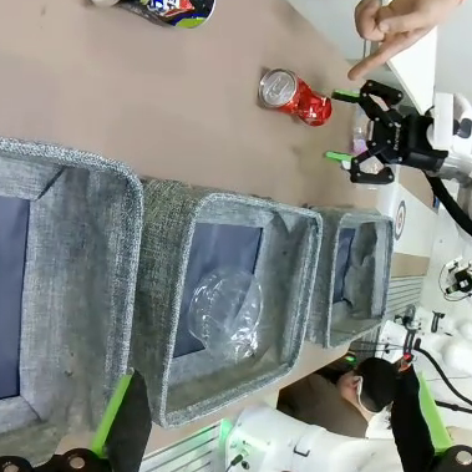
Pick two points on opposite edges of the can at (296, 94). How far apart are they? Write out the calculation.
Actual span ≈ 4.5 cm
Edges: (288, 114), (302, 81)
Span in pixels = √((302 - 288)² + (114 - 81)²) = 36 px
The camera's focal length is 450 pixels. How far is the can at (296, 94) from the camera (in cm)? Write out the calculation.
Depth = focal length · actual span / span in pixels = 450 · 4.5 / 36 = 56.2 cm
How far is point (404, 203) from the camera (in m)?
1.96
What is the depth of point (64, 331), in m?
0.35
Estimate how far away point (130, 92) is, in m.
0.38
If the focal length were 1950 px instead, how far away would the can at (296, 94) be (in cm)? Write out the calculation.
Depth = focal length · actual span / span in pixels = 1950 · 4.5 / 36 = 243.8 cm
